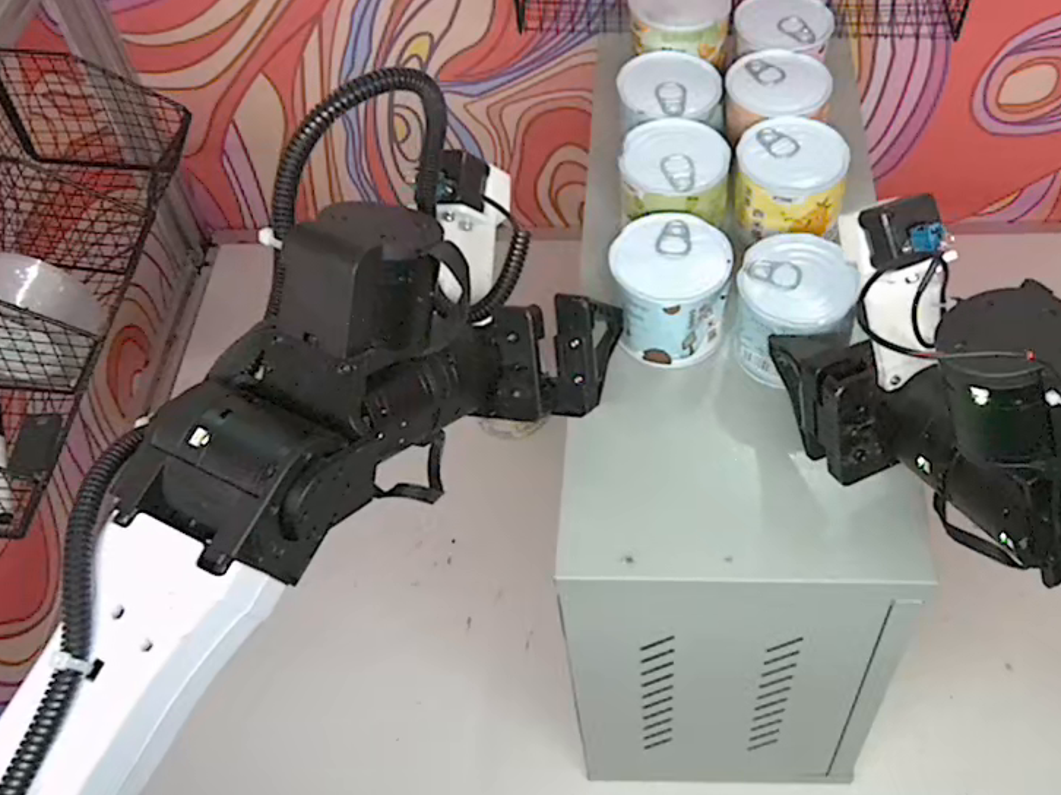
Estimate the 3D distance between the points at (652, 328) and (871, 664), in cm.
25.0
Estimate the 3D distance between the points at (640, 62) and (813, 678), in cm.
44.4
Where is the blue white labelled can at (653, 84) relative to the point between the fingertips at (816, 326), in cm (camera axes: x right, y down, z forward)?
-9.8, -17.3, 11.8
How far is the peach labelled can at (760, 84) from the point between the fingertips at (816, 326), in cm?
21.3
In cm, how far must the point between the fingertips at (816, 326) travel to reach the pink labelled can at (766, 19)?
28.9
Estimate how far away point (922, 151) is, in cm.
120.7
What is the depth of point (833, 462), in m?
0.563
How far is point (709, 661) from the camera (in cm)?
66.7
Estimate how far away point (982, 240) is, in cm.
126.1
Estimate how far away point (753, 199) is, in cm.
70.6
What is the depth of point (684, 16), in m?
0.782
